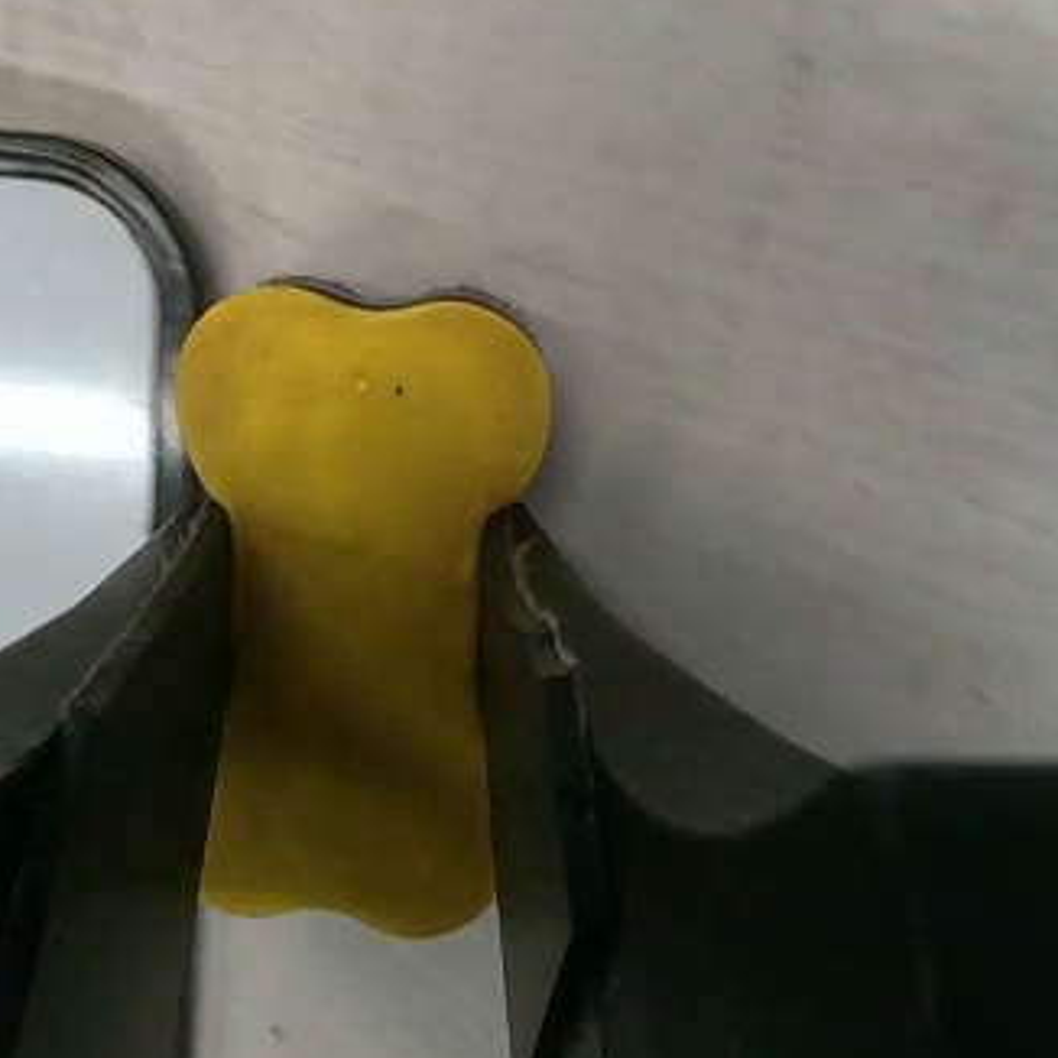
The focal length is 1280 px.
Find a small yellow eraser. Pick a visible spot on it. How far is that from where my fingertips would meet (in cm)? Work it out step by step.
Where the fingertips would meet: pixel (359, 534), depth ≈ 14.9 cm
Small yellow eraser: pixel (358, 436), depth ≈ 13.2 cm
Ahead = object depth - fingertip depth = 13.2 - 14.9 = -1.7 cm
Right of the fingertips ≈ 0.1 cm
Down from the fingertips ≈ -1.2 cm
Total distance = √(ahead² + right² + down²) = √((-1.7)² + 0.1² + (-1.2)²) = 2.1 cm
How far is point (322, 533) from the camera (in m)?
0.135
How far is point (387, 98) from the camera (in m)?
0.153
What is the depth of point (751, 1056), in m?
0.044
